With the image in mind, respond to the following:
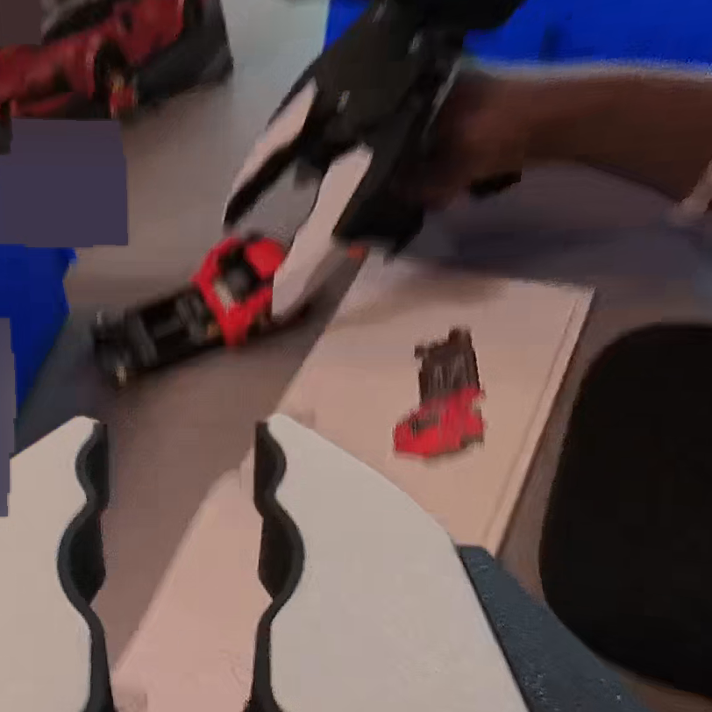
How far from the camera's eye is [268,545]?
0.331ft

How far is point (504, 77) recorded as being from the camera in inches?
15.45

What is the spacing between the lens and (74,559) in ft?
0.280

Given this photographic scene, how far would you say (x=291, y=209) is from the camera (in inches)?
19.92

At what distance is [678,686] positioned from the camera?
279 mm

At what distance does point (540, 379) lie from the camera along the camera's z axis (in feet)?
1.281

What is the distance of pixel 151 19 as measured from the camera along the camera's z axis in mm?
598

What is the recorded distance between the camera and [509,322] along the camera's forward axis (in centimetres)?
42.1

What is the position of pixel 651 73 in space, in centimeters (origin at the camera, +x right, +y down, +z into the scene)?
(12.4, -12.3, 39.5)

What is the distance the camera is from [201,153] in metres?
0.576
